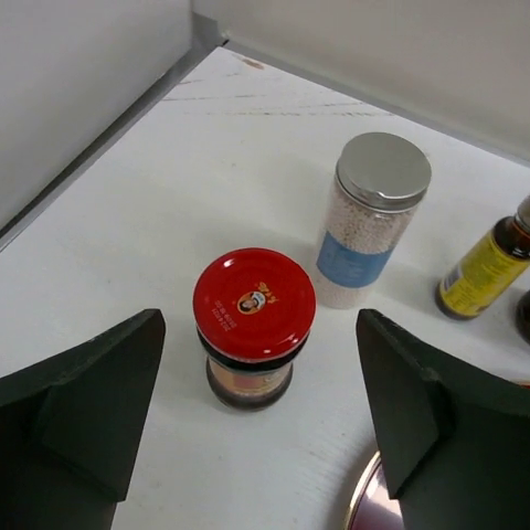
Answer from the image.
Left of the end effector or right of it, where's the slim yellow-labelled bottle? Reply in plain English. Right.
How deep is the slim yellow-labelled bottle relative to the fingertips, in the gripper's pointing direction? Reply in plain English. Roughly 4.7 in ahead of the tips.
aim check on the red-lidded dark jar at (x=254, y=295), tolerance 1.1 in no
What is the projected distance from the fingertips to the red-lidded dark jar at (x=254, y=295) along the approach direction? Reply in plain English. The red-lidded dark jar at (x=254, y=295) is 2.2 in ahead.
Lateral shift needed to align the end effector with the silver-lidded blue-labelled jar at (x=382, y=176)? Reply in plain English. About 2.8 in to the right, I think.
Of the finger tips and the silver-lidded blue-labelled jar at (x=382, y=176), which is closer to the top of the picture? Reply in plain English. The silver-lidded blue-labelled jar at (x=382, y=176) is closer to the top edge than the finger tips.
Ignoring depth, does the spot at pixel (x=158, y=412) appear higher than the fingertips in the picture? No.
